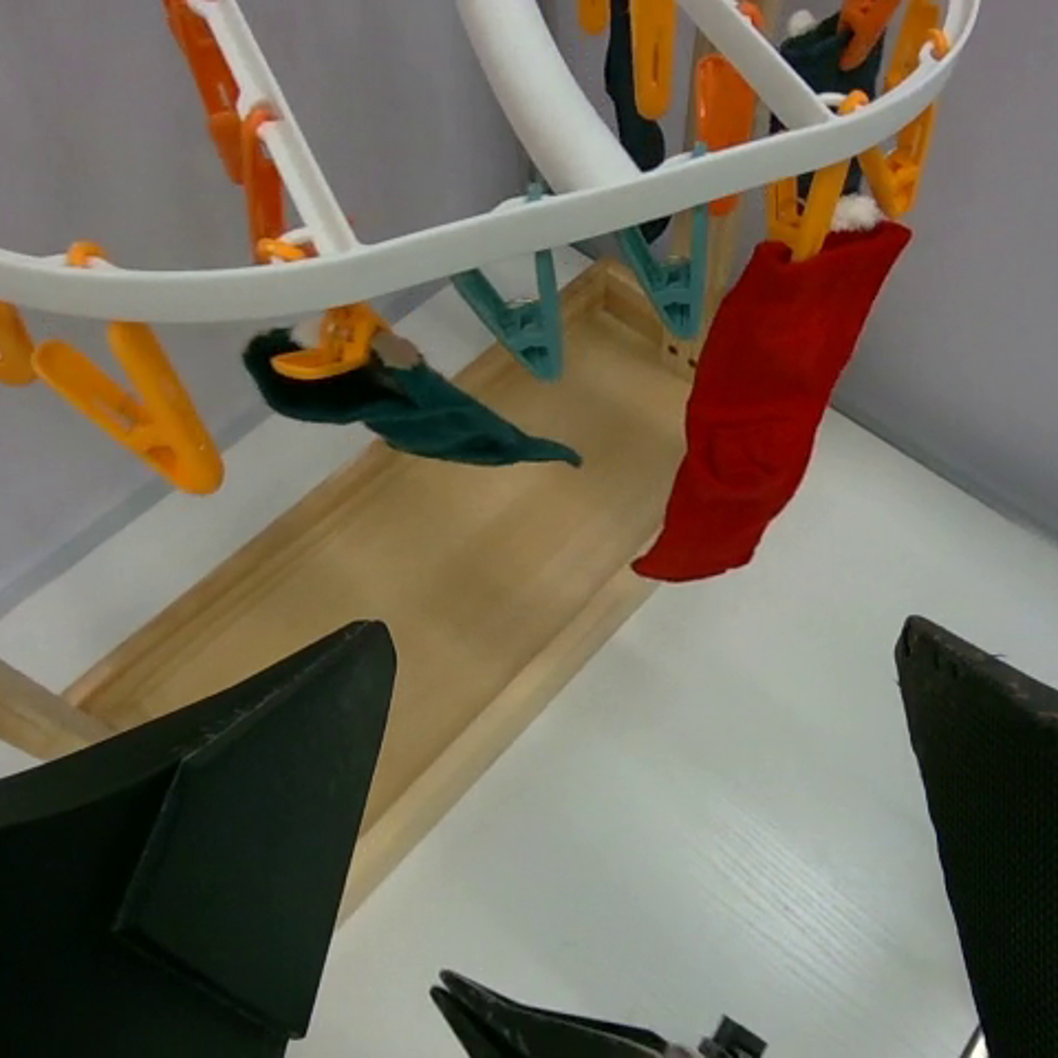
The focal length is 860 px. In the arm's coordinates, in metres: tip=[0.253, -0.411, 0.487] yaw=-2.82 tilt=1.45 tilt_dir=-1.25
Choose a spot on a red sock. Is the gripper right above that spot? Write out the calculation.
Red sock: at (783, 336)
Going straight down, the gripper lands at: (613, 965)
Gap right in the image ≈ 0.063 m
Gap up in the image ≈ 0.194 m
Image right, in the arm's axes = (cos(yaw), sin(yaw)) = (cos(-2.82), sin(-2.82)) = (-0.949, -0.316)
Image up, in the arm's axes = (-sin(yaw), cos(yaw)) = (0.316, -0.949)
Move = gap right × image right + gap up × image up = 0.063 × (-0.949, -0.316) + 0.194 × (0.316, -0.949) = (0.002, -0.204) m
New position = tip + move = (0.253, -0.411) + (0.002, -0.204) = (0.255, -0.615) m
Distance to move = √(0.002² + (-0.204)²) = 0.204 m
Lined up (within 0.02 m)? 0.204 ≥ 0.02, so no
